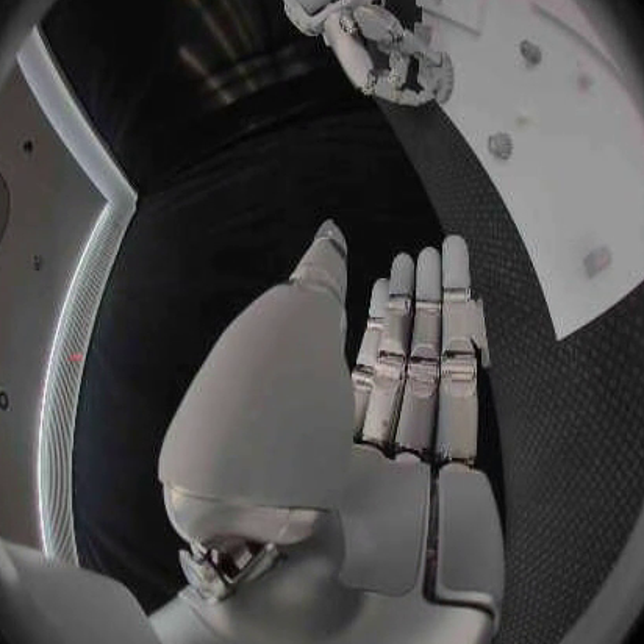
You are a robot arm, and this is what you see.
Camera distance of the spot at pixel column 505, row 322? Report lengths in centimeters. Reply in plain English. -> The distance from the camera to the spot at pixel column 505, row 322 is 16.6 centimeters.
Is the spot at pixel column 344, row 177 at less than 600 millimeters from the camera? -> No
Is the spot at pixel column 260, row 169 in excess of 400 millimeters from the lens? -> Yes
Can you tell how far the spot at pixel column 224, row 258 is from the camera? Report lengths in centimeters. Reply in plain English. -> In this image, the depth of the spot at pixel column 224, row 258 is roughly 85.9 centimeters.
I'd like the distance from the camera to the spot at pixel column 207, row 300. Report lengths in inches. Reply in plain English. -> The distance from the camera to the spot at pixel column 207, row 300 is 31.8 inches.
